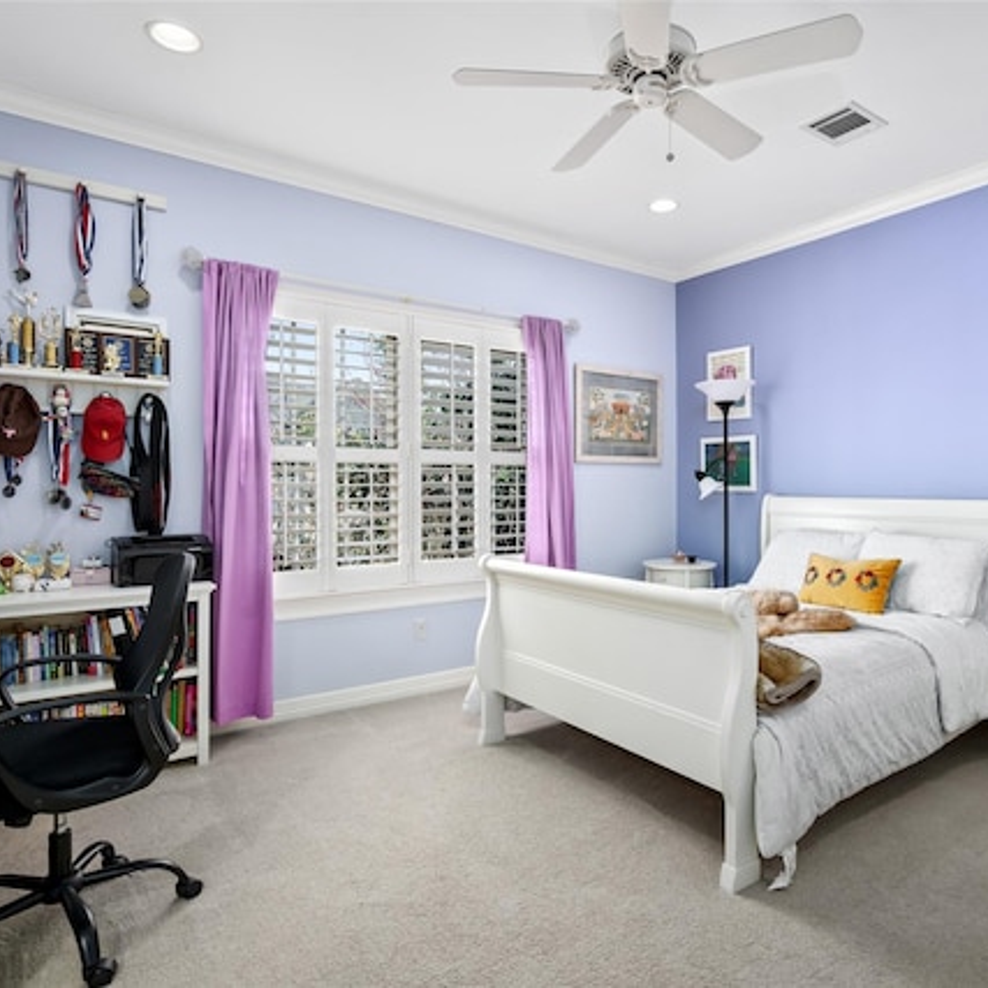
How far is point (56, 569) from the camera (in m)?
2.87
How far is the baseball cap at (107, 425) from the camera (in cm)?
302.6
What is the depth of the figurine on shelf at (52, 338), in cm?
294.5
